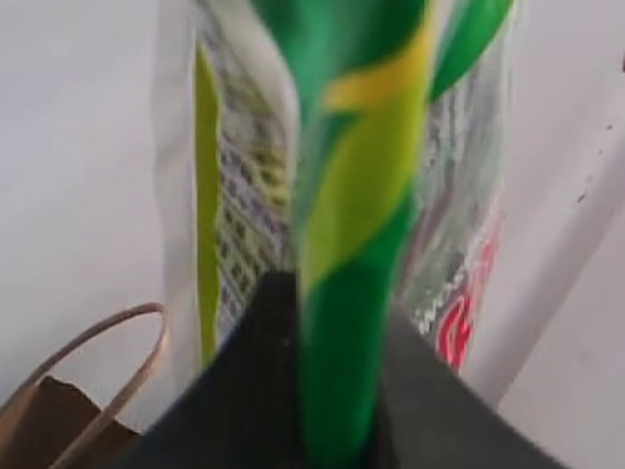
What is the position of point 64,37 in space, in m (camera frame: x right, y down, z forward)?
(-0.168, -0.134, 0.601)

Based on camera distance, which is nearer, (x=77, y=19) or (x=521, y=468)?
(x=521, y=468)

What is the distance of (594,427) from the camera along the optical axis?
81.3 centimetres

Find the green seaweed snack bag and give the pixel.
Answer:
(344, 10)

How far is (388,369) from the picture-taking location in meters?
0.091

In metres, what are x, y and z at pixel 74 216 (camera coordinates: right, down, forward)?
(-0.175, -0.014, 0.664)

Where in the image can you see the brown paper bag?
[26, 457]

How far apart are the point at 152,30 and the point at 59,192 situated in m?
0.137

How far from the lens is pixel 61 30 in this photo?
0.597m

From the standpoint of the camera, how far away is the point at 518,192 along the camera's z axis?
2.448ft

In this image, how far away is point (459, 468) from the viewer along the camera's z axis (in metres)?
0.072

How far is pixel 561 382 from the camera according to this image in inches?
31.80

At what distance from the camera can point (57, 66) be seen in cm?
60.9

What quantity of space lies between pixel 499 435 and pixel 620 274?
0.727 metres

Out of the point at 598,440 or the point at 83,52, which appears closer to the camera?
the point at 83,52

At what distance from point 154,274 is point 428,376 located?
631mm

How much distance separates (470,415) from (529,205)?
0.693 metres

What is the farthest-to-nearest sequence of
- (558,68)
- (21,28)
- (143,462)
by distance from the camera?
(558,68)
(21,28)
(143,462)

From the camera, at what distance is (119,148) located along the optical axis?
25.56 inches
